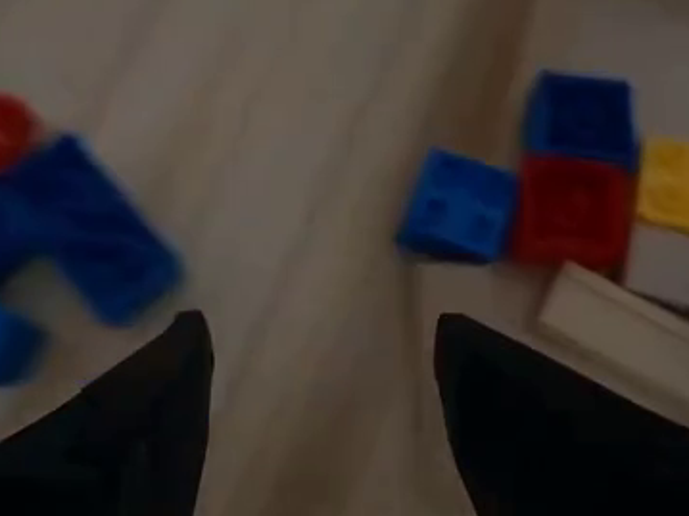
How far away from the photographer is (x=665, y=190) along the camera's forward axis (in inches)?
8.76

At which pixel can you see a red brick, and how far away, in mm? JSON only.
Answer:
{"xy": [574, 204], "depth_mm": 215}

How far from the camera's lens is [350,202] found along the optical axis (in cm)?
23.4

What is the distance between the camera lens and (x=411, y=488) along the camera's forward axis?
0.674ft

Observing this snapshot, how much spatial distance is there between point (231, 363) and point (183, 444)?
0.134 m

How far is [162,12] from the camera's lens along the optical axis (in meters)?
0.254

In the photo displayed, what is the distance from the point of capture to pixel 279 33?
0.254 meters

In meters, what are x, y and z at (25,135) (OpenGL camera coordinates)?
(-0.120, 0.046, -0.221)

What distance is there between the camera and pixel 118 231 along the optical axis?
200 millimetres

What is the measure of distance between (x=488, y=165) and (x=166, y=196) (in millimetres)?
117

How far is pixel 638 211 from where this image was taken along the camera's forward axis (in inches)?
8.72

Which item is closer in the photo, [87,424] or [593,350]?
[87,424]

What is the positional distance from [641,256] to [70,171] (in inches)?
7.72

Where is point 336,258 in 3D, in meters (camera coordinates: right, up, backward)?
(-0.003, 0.000, -0.227)

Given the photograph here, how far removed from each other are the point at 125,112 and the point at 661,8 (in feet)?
0.739

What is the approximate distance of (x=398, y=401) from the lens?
21.3 cm

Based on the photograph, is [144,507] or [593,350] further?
[593,350]

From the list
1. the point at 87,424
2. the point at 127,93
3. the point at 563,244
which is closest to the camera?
the point at 87,424
